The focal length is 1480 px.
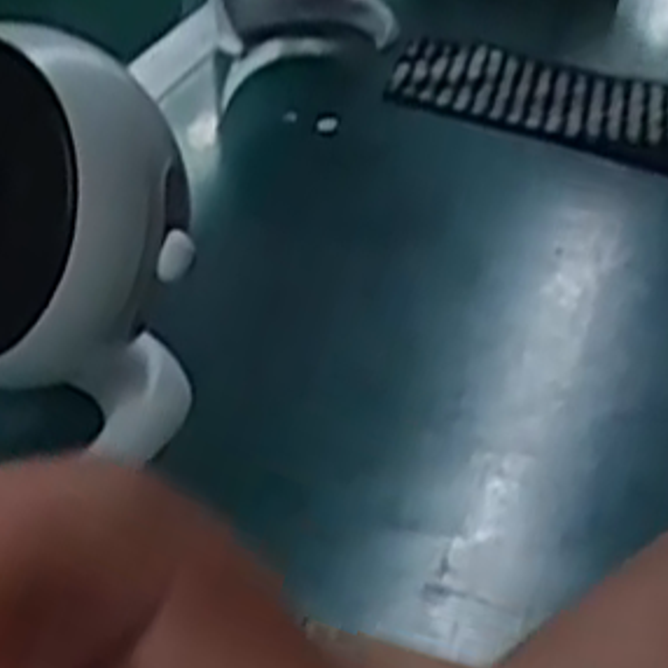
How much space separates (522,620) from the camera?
0.424m

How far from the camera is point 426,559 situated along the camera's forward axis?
44.6 cm

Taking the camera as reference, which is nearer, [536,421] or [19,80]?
[19,80]

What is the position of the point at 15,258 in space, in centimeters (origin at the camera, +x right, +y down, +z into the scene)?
(-10.0, -2.4, 46.2)

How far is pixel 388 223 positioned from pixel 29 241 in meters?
0.269

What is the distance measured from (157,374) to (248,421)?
0.124 ft

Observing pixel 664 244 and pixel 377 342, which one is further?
pixel 664 244

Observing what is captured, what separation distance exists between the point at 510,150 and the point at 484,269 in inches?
6.07

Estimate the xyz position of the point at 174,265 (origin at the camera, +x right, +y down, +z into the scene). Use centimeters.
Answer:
(-5.2, -2.2, 47.9)

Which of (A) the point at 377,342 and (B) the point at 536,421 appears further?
(A) the point at 377,342

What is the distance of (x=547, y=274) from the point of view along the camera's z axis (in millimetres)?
627

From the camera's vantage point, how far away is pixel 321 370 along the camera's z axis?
548 millimetres

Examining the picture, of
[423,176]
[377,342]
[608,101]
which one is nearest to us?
[377,342]

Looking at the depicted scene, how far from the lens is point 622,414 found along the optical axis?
1.715 ft

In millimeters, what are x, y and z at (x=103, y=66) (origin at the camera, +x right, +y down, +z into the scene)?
(-71, -82, 465)

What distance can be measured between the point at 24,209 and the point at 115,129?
0.037m

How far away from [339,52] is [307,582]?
1.834 ft

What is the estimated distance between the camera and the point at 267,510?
47.3cm

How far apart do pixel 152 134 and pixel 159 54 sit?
51.6 cm

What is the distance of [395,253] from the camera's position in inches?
25.56

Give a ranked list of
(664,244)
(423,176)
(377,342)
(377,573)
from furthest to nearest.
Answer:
(423,176) → (664,244) → (377,342) → (377,573)

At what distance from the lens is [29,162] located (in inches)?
18.02

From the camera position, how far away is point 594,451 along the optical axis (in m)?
0.502
